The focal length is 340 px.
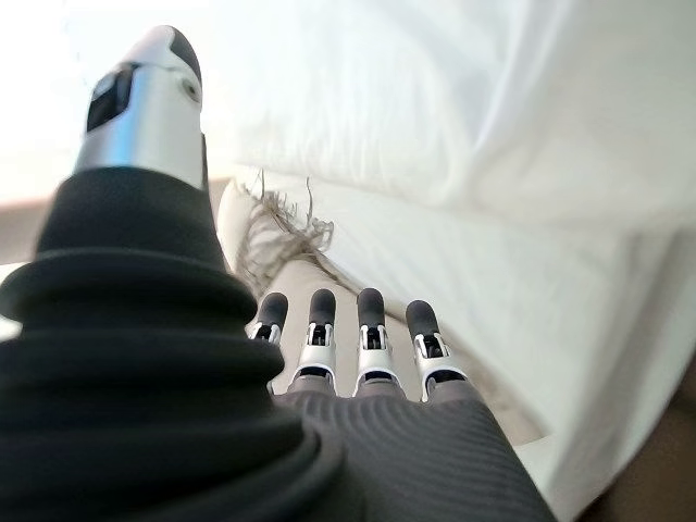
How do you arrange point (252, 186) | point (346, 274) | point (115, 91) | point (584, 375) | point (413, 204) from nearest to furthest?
1. point (115, 91)
2. point (584, 375)
3. point (413, 204)
4. point (346, 274)
5. point (252, 186)

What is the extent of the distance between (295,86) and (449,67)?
320mm

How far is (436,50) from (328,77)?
189mm

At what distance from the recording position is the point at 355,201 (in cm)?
63.8

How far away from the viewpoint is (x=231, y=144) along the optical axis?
100.0 centimetres

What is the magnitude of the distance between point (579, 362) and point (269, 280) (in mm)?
702

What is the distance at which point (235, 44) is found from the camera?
2.272 ft

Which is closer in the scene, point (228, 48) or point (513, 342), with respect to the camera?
point (513, 342)

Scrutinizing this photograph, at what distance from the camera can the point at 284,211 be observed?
1054mm

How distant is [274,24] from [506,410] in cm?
61.0

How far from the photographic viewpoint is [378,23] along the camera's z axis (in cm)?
31.3

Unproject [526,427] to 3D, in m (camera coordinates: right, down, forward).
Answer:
(0.225, 0.210, 0.388)

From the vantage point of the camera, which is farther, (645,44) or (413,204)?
(413,204)

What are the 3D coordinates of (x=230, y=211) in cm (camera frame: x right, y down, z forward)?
(-41.0, -12.2, 148.3)

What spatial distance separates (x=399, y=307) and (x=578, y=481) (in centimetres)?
27.8

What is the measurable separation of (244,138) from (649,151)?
824 mm

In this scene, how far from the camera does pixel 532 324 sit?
363mm

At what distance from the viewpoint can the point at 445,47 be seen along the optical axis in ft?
0.80

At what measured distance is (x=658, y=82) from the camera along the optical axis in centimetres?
17.4

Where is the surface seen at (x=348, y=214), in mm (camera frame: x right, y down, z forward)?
(47, -49, 668)

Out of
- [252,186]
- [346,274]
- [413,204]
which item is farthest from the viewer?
[252,186]

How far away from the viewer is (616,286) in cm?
31.0

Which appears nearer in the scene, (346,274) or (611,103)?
(611,103)
